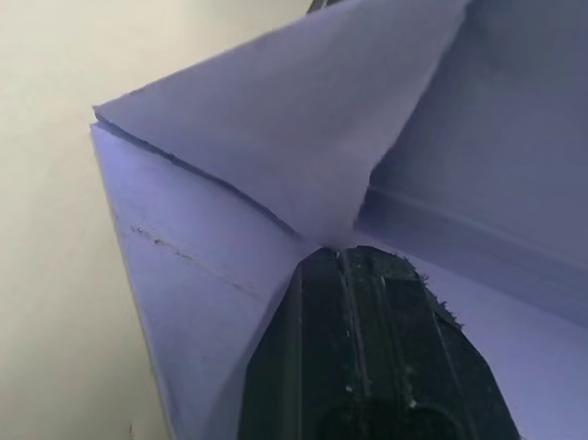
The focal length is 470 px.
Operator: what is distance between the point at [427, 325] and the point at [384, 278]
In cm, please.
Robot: 1.0 centimetres
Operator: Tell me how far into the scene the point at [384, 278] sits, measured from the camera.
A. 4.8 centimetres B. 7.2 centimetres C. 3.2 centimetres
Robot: B
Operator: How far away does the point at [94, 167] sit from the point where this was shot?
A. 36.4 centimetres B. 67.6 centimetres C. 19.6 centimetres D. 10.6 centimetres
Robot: D
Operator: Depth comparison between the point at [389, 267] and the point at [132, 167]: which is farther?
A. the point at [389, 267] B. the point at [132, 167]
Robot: B
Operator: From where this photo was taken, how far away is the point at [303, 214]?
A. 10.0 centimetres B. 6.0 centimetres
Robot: A
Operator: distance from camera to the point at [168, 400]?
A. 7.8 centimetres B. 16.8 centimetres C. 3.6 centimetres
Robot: A
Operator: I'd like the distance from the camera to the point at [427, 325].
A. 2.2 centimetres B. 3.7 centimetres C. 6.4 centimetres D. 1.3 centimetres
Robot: C
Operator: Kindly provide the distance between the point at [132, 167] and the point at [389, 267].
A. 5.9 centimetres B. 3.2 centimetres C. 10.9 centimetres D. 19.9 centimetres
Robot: A
